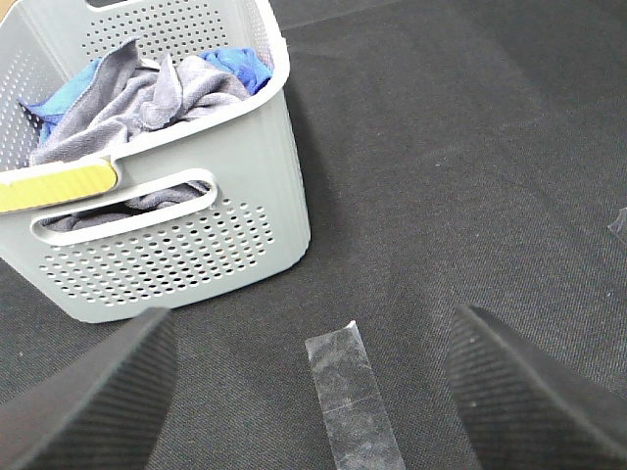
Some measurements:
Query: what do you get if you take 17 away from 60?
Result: 60 minus 17 is 43.
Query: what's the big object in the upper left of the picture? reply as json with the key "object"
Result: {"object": "laundry basket"}
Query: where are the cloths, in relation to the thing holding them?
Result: inside the basket
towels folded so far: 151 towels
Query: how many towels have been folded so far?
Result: 151 towels have been folded so far.
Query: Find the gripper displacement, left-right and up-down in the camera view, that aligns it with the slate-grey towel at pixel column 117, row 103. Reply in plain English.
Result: Adjust 0.176 metres to the left and 0.008 metres up.
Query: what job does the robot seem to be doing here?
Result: handling laundry
